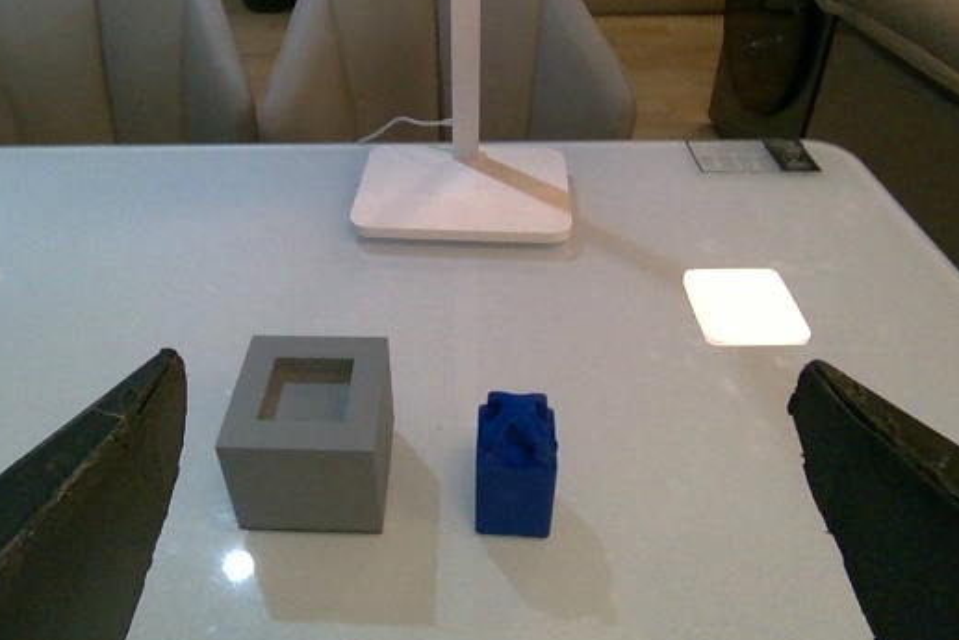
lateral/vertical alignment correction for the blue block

1.6 inches right / 10.1 inches down

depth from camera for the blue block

~16.2 inches

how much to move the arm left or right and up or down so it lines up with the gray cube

3.0 inches left / 9.6 inches down

